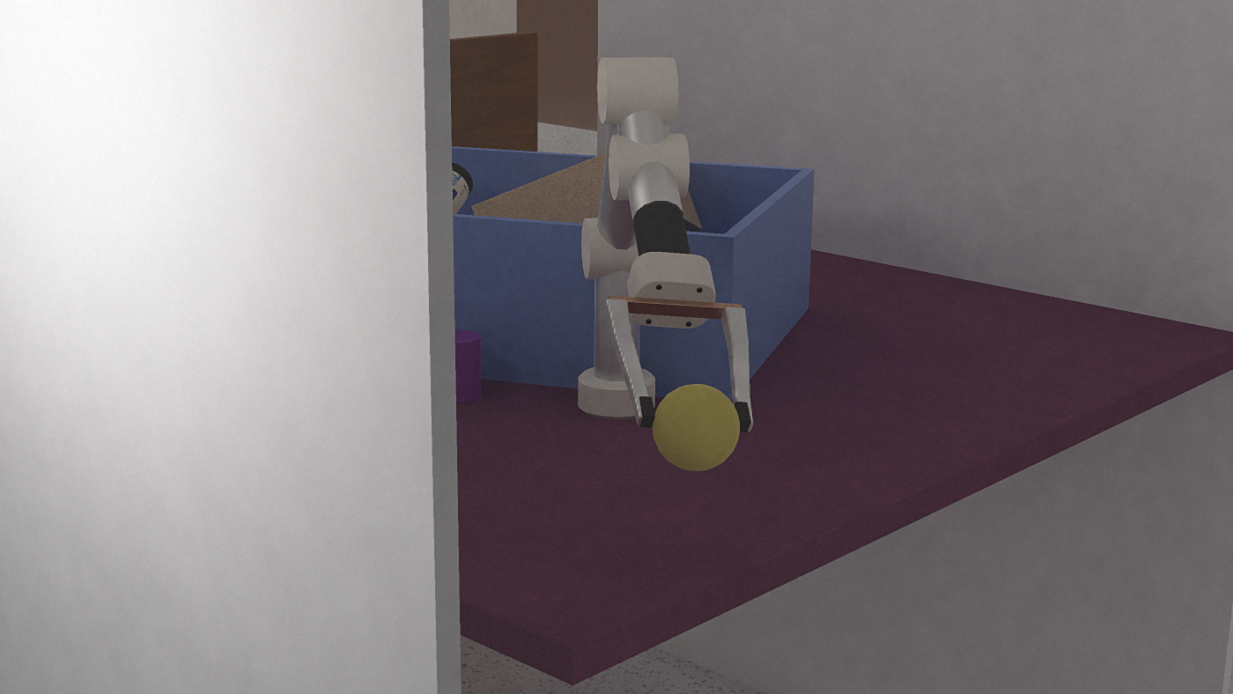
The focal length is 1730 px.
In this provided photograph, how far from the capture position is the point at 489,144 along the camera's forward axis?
2675mm

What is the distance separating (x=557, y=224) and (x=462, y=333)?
0.145 meters

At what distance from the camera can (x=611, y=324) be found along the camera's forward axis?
1374mm

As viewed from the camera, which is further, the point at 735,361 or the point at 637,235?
the point at 637,235

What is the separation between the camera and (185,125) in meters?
1.153

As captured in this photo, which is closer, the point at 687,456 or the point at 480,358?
the point at 687,456

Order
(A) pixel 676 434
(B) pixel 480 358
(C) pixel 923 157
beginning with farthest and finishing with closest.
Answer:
(C) pixel 923 157, (B) pixel 480 358, (A) pixel 676 434

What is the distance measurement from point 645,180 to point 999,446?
1.387ft

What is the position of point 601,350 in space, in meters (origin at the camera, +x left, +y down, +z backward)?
(0.015, 0.004, -1.670)

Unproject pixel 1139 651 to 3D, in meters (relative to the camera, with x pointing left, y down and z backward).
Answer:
(-0.656, 0.382, -2.166)

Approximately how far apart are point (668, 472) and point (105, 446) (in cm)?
48.7

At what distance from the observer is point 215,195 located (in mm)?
1145

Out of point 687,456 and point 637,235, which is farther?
point 637,235

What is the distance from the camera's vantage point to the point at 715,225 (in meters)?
2.080

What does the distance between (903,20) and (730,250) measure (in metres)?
0.685

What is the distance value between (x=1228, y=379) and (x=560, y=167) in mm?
831

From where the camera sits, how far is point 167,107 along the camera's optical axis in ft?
3.815

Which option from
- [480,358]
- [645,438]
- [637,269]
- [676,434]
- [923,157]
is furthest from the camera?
[923,157]

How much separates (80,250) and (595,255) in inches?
20.21

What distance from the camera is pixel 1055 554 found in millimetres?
2222

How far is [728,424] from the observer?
4.255 ft

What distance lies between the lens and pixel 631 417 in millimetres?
1670

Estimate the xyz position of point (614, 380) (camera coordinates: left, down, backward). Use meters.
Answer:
(0.002, 0.032, -1.672)
